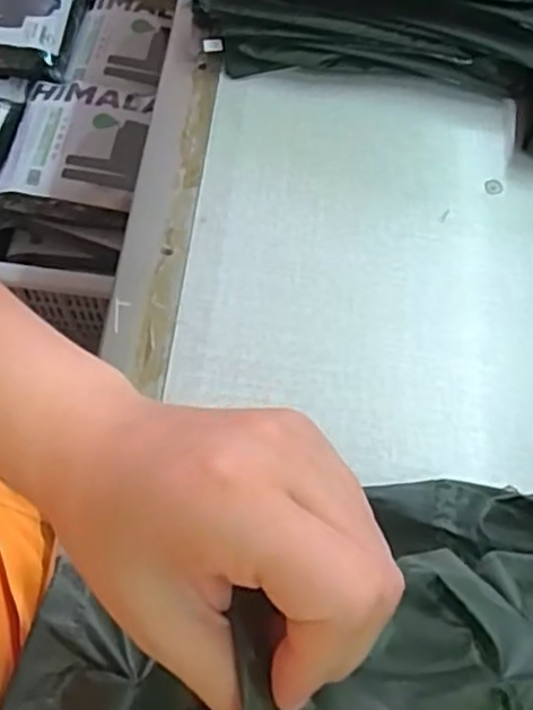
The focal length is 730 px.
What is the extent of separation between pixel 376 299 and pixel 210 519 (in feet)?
1.277

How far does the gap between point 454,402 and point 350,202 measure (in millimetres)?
172

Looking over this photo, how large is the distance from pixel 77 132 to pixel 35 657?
78.9 cm

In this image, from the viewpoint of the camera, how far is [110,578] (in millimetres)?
206

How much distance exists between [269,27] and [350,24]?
6.8 cm

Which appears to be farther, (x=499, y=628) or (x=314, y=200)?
(x=314, y=200)

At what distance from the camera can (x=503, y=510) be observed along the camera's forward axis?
1.543 ft

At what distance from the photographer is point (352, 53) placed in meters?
0.592

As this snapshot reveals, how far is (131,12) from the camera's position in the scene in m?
1.116

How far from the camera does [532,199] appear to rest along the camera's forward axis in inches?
23.22

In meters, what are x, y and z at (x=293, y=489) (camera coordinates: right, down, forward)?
(0.006, 0.032, 0.189)

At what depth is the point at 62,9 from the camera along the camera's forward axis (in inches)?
42.01

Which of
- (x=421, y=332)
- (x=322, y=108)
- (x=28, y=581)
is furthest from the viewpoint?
(x=322, y=108)

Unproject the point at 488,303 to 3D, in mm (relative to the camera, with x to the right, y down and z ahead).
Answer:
(165, -40, 555)

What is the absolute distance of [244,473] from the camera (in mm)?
186

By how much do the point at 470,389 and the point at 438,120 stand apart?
0.235 meters

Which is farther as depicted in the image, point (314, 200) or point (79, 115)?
point (79, 115)

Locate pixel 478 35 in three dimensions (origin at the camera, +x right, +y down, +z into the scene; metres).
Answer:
(0.175, -0.262, 0.577)

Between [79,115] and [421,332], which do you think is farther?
[79,115]

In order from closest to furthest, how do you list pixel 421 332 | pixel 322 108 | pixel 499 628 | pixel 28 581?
pixel 499 628, pixel 28 581, pixel 421 332, pixel 322 108

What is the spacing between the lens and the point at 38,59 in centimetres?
104.2

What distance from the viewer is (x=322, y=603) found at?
0.174 metres
